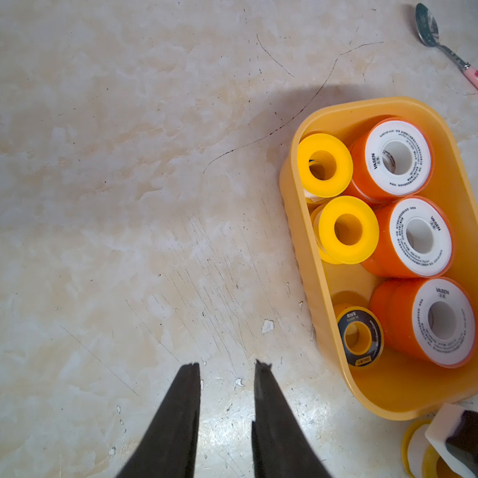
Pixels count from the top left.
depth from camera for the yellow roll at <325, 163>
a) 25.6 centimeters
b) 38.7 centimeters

a

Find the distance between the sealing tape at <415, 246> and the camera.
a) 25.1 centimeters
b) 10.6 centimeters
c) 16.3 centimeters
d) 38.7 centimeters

a

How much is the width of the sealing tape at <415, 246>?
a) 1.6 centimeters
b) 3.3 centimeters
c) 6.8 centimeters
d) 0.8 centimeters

c

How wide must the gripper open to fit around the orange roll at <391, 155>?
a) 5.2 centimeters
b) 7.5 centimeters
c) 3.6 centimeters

b

